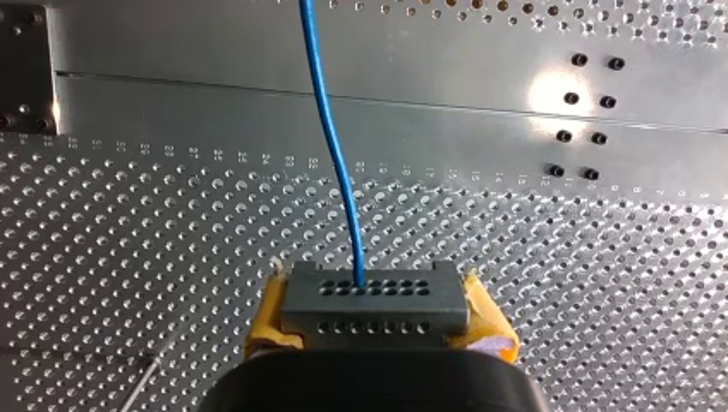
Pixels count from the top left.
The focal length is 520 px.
(1) So how far is the spot at (110, 141) from the spot at (188, 83), in cm? No need to be exact. Number only.
Solution: 8
(2) Farther one, the spot at (617, 354) or the spot at (110, 141)?
Solution: spot at (617, 354)
(3) How far off is the spot at (188, 83) from whoever took this picture, in cm? No need to be exact. Number only.
Solution: 42
